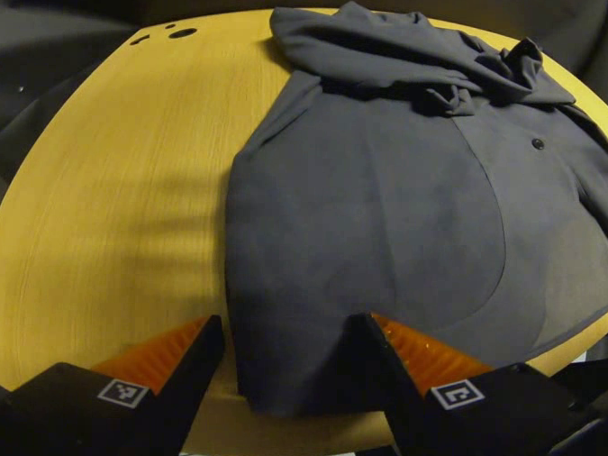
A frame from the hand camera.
Depth estimate for the dark grey buttoned shirt at column 384, row 204, please. 18.3 centimeters
Please report the distance between the lens and the yellow wooden table at column 113, row 196. 18.9 centimeters
Quick one: point column 217, row 332 nearer the lens than point column 425, row 278? Answer yes or no. yes
Depth estimate for point column 342, row 374, please. 12.8 centimeters
what is distance between point column 149, row 118 and point column 342, row 374 29.4 centimeters
Which is nearest the camera out of point column 376, row 344 and point column 149, row 118? point column 376, row 344
What's the depth to point column 313, row 107? 23.7 centimeters
